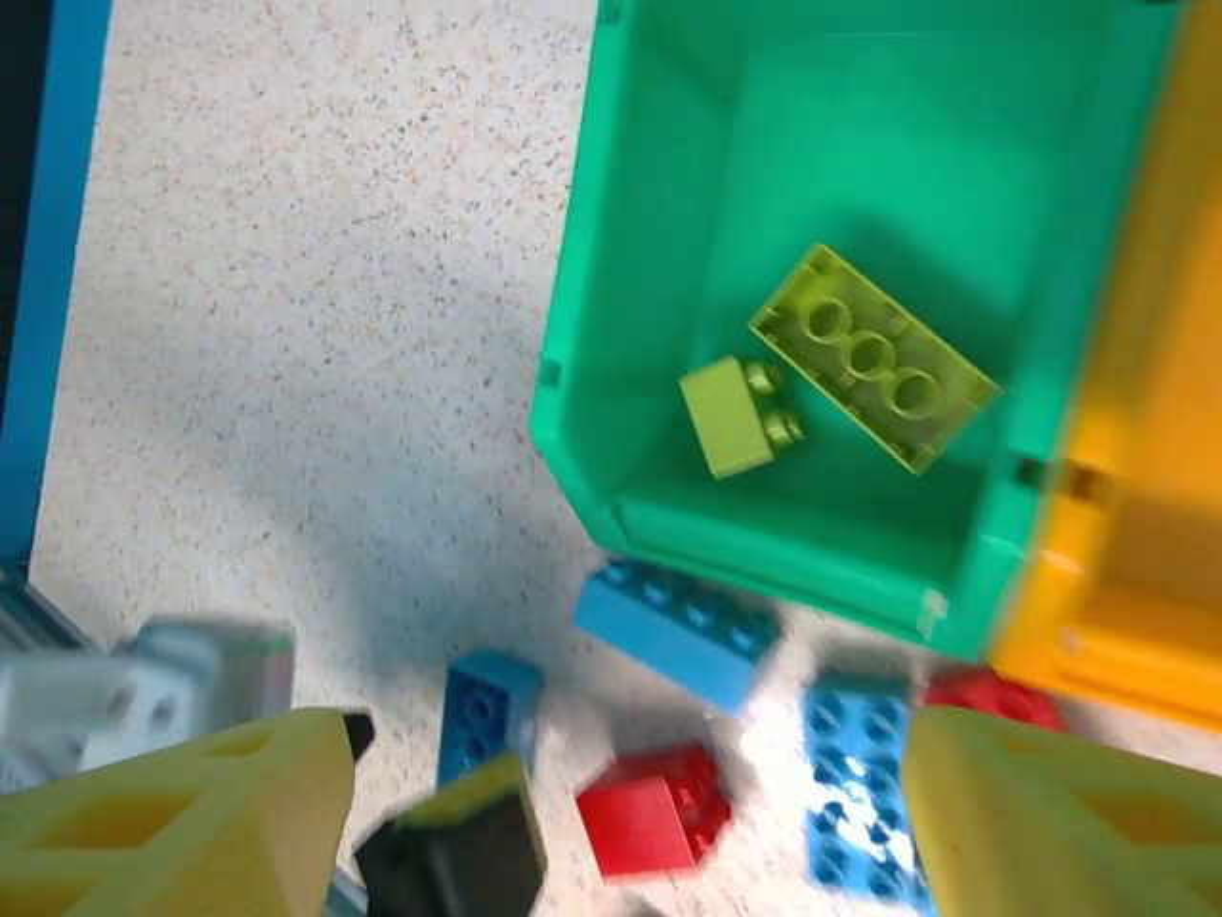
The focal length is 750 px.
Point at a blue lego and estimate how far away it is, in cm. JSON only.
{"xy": [694, 635], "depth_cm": 23.3}
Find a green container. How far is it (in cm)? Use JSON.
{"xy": [951, 142], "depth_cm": 21.5}
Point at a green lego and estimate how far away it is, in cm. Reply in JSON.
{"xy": [846, 335], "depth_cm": 21.6}
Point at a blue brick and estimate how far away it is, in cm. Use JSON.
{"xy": [854, 717], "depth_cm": 22.4}
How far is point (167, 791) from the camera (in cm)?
7.0
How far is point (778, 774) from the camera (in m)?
0.257
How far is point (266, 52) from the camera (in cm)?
34.7
